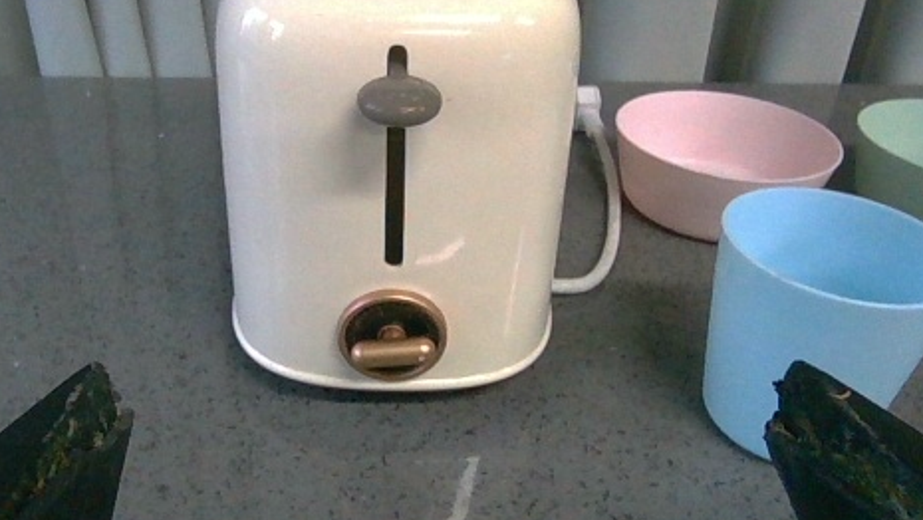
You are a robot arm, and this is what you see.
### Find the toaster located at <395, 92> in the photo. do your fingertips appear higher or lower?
The fingertips are lower in the photo.

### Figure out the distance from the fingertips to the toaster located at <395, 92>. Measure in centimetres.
The toaster located at <395, 92> is 13.4 cm away.

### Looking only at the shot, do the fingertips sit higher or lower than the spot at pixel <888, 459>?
The fingertips are higher in the shot.

